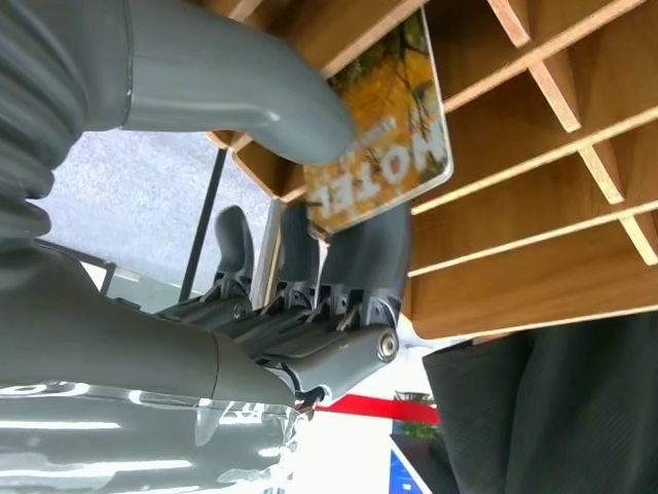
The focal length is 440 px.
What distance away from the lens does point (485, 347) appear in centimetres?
64.1

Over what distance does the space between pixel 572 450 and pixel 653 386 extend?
0.134 m

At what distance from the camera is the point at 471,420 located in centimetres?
61.7

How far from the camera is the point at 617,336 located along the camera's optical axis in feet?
1.900

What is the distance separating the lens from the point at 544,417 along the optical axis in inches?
22.50

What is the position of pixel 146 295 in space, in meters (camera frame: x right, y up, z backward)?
(-1.213, -0.327, -3.014)

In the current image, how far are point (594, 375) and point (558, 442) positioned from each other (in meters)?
0.101

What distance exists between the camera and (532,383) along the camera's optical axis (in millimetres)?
593

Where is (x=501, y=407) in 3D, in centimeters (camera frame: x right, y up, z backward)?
(24.3, -22.5, -60.4)

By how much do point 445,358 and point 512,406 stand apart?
11.2cm

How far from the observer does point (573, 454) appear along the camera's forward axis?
1.787 ft

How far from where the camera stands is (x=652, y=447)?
52.2 centimetres

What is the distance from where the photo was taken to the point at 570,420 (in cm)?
55.9

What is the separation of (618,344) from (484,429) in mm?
216

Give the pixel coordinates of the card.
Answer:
[387,124]
